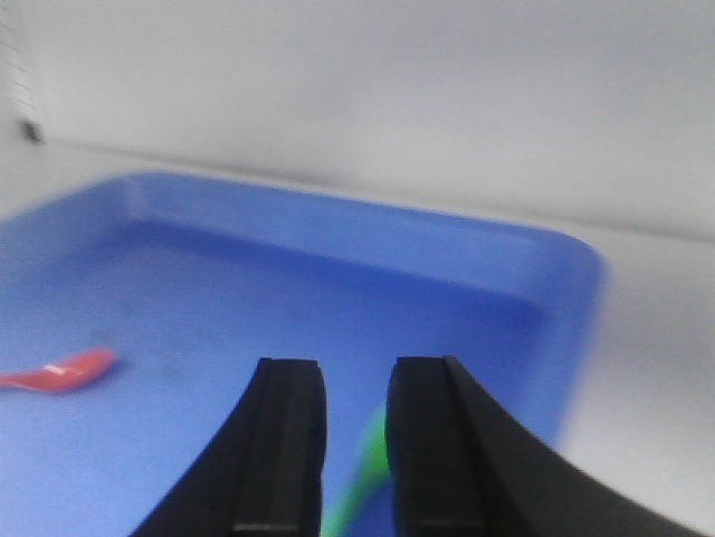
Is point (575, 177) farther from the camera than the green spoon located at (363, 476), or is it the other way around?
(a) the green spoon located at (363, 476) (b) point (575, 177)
b
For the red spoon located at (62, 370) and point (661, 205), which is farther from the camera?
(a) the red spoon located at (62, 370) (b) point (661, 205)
b
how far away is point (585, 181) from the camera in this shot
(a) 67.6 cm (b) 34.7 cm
b
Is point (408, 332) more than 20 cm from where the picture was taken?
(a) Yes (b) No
a
